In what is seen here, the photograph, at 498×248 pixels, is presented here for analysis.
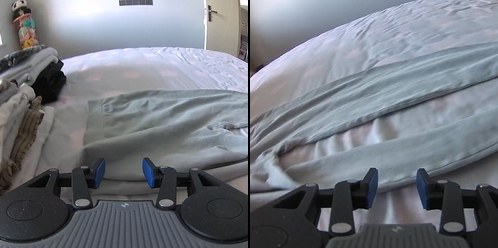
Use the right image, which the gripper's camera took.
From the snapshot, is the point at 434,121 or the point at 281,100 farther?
the point at 281,100

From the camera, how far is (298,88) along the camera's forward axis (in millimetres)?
533

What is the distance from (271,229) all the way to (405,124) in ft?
0.78

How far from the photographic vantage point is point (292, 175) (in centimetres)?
27.0

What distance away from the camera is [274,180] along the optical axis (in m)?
0.27

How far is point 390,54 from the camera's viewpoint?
0.47 metres

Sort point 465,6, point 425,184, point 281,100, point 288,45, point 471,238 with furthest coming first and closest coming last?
1. point 288,45
2. point 465,6
3. point 281,100
4. point 425,184
5. point 471,238

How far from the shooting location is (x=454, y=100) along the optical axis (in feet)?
0.88

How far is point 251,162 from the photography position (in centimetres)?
34.0

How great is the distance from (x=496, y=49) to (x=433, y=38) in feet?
0.58

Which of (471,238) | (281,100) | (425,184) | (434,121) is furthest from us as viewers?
(281,100)

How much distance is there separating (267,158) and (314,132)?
0.10 m

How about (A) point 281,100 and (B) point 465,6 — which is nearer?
(A) point 281,100

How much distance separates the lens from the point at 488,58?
0.30m

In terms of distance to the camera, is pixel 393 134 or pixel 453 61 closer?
pixel 393 134

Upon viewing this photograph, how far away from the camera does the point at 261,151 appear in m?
0.35

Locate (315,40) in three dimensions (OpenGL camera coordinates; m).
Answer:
(-0.360, 0.488, -1.017)

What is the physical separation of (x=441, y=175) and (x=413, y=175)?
3.1cm

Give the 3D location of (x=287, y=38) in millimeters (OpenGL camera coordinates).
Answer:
(-996, 939, -1824)

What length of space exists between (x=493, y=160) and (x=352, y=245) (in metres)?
0.19

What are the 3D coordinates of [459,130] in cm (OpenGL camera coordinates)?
(10.9, -0.8, -22.6)

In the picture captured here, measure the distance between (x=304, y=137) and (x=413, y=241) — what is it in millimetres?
315

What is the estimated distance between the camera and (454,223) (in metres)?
0.06
